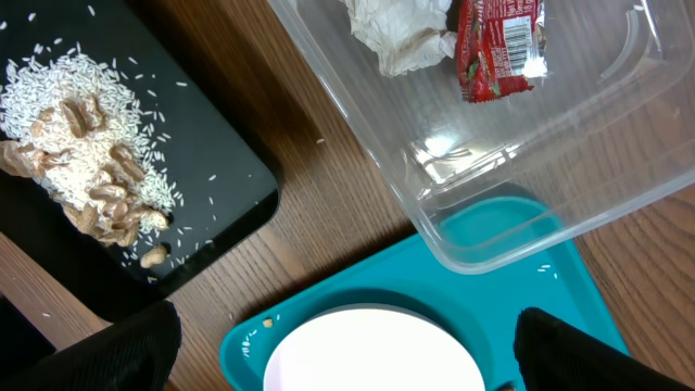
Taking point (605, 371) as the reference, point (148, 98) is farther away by 18.5 centimeters.
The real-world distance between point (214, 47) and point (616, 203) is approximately 24.8 centimeters.
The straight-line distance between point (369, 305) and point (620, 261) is 19.4 centimeters.
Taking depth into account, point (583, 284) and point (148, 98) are 34.7 centimeters apart.
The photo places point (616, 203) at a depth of 15.0 centimeters.
